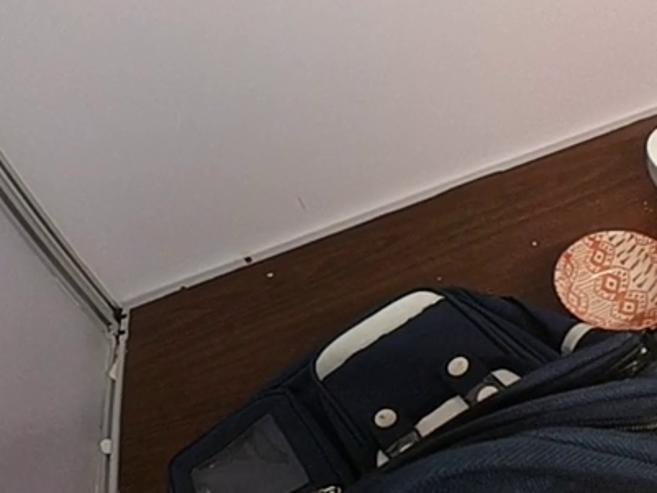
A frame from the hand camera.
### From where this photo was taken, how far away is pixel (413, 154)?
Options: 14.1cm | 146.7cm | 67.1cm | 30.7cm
67.1cm

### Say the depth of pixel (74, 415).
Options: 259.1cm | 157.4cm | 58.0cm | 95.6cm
58.0cm

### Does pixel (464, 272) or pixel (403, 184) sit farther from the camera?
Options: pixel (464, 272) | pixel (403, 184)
pixel (403, 184)

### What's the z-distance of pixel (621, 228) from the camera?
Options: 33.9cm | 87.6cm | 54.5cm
54.5cm

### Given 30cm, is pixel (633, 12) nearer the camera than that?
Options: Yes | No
No

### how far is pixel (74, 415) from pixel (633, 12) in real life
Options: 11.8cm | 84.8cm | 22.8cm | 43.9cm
84.8cm

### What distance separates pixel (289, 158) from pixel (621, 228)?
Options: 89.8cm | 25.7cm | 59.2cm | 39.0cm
39.0cm

